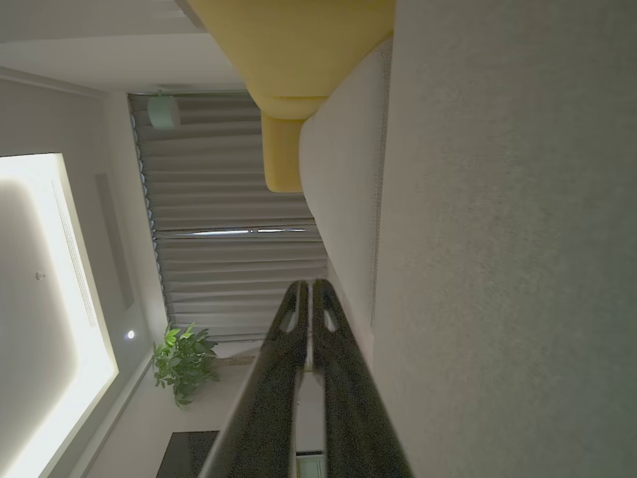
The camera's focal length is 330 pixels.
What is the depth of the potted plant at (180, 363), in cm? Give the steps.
Physical size ≈ 73.1 cm
Opposite edges: (156, 383), (210, 340)
Apparent size = √((210 - 156)² + (383 - 340)²) = 69 px
Depth = focal length · physical size / apparent size = 330 · 73.1 / 69 = 349.6 cm
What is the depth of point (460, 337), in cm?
20.8
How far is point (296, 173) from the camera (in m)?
2.781
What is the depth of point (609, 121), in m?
0.112
